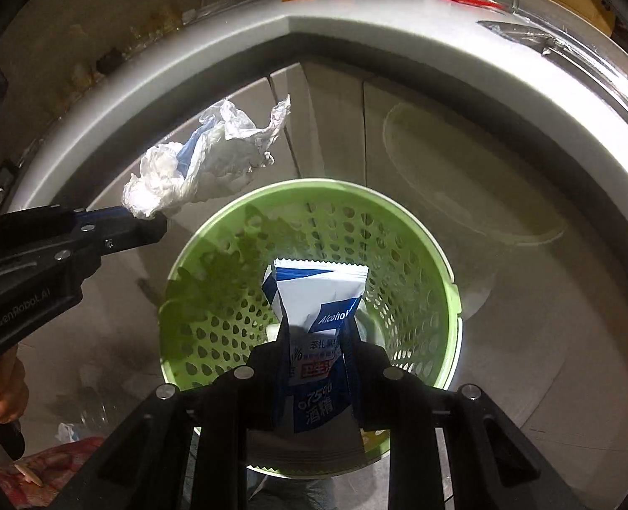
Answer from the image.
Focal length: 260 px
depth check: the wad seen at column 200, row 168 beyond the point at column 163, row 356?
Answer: no
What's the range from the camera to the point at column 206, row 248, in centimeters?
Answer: 25.6cm
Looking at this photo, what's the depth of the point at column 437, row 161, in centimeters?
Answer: 16.3cm
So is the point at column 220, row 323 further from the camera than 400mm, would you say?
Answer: no
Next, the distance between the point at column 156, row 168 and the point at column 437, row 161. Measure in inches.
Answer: 6.9in
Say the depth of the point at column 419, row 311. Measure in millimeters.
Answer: 245mm
